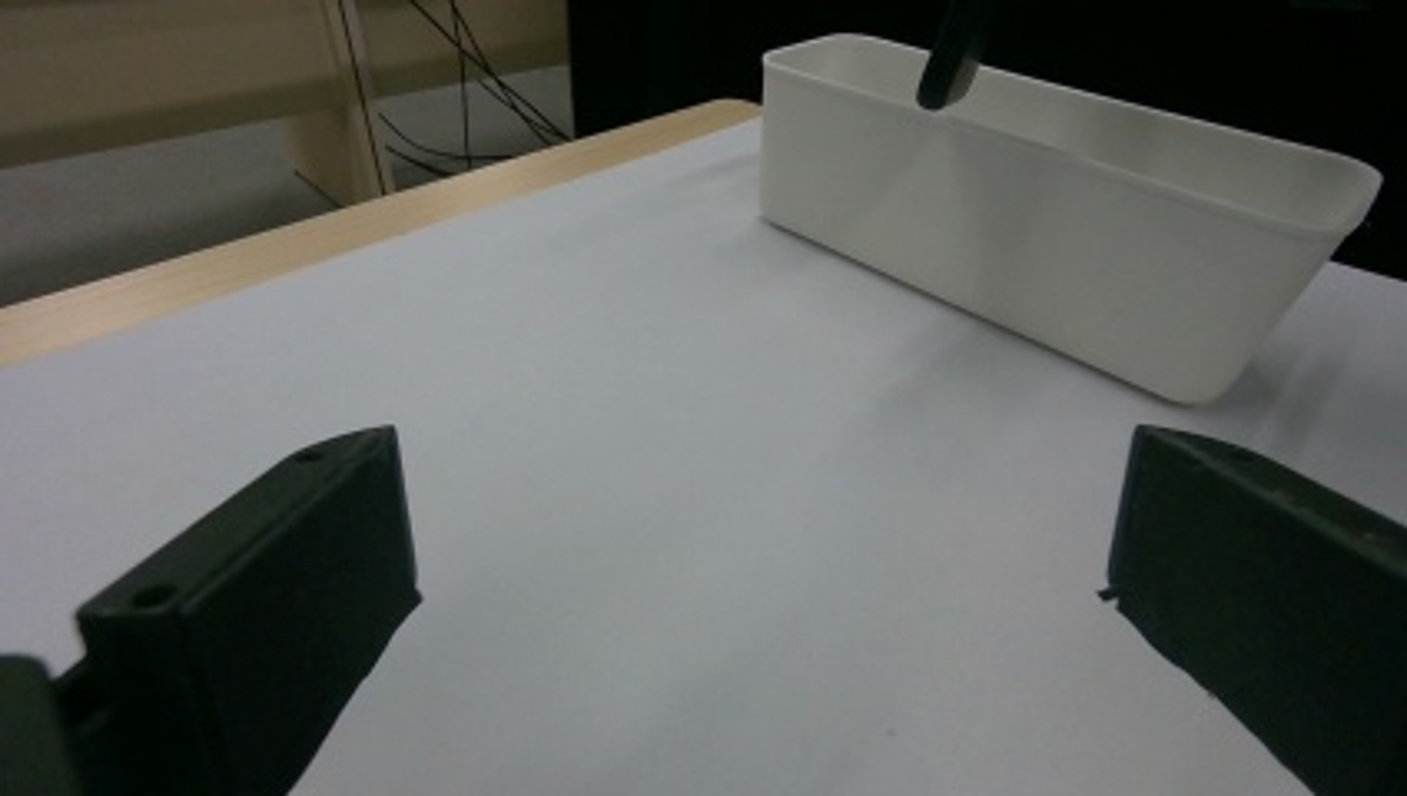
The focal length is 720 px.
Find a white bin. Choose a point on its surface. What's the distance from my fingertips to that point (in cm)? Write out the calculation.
Where the fingertips would meet: at (765, 446), depth ≈ 11.4 cm
White bin: at (1063, 213), depth ≈ 31.7 cm
Forward = object depth − fingertip depth = 31.7 − 11.4 = 20.3 cm
Right of the fingertips ≈ 15.0 cm
Down from the fingertips ≈ -8.9 cm
Straight-line distance = √(forward² + right² + down²) = √(20.3² + 15.0² + (-8.9)²) = 26.8 cm
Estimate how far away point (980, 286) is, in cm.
36.3
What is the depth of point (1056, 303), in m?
0.34
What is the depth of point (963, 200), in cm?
34.6
